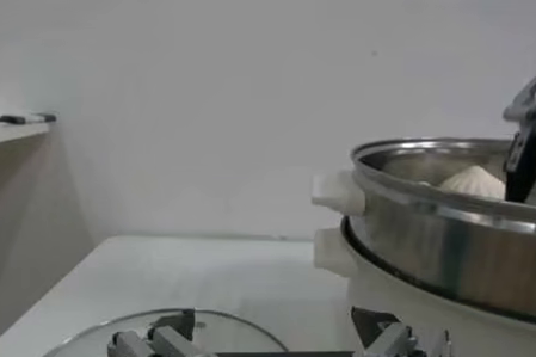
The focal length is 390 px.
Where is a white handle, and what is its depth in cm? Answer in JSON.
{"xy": [337, 192], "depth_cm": 33.3}
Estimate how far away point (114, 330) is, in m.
0.47
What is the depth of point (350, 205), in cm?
32.7
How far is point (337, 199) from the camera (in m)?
0.33
